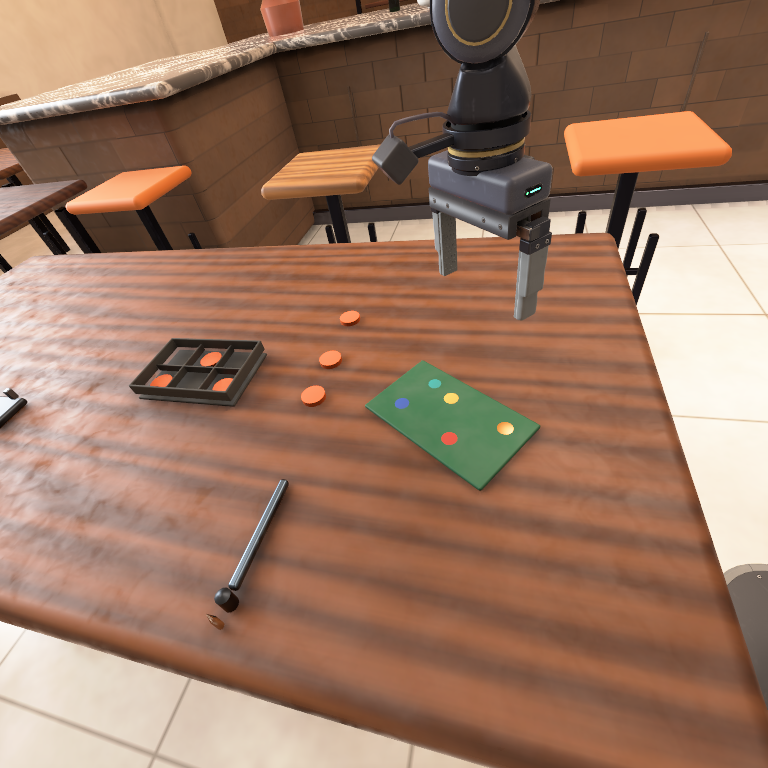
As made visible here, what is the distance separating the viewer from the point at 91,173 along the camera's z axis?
1.969 metres

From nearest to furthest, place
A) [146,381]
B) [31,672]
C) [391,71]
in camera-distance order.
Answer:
[146,381]
[31,672]
[391,71]

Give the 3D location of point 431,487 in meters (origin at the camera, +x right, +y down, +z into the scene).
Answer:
(0.055, 0.119, 0.466)

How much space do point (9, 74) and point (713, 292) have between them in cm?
638.4

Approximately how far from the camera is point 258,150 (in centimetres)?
232.3

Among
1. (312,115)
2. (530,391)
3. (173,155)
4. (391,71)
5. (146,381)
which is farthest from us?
(312,115)

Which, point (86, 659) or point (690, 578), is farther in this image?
point (86, 659)

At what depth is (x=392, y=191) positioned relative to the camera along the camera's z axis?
110.90 inches

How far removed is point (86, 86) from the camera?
203.9 cm

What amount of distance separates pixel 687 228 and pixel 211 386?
8.775 feet

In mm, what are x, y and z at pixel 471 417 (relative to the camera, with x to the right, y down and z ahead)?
(112, 43, 521)

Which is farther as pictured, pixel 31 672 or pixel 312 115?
pixel 312 115

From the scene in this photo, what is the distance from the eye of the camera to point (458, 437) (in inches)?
19.76

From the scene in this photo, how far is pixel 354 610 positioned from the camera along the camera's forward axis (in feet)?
1.266

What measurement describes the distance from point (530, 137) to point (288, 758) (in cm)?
296.1

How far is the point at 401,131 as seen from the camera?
2.540 meters

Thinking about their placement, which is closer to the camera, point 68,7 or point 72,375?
point 72,375

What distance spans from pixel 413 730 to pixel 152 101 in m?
2.217

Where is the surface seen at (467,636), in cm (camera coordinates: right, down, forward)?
(7.4, 22.2, 35.7)

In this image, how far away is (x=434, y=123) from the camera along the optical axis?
246.8 centimetres

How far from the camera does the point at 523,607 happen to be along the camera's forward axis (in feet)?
1.201

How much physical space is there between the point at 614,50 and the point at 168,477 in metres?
2.784

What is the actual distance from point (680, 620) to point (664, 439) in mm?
195
